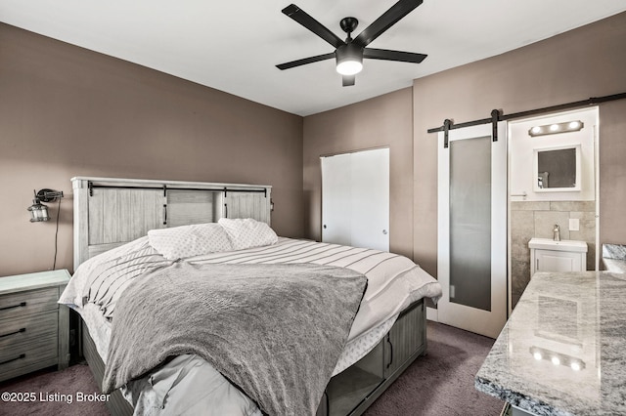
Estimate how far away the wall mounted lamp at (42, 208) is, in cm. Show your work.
Edge pixels: (30, 221), (62, 191)
Physical size ≈ 38.3 cm
Apparent size = √((62 - 30)² + (221 - 191)²) = 44 px
Focal length ≈ 290 px
Distance = focal length · physical size / apparent size = 290 · 38.3 / 44 = 252.4 cm
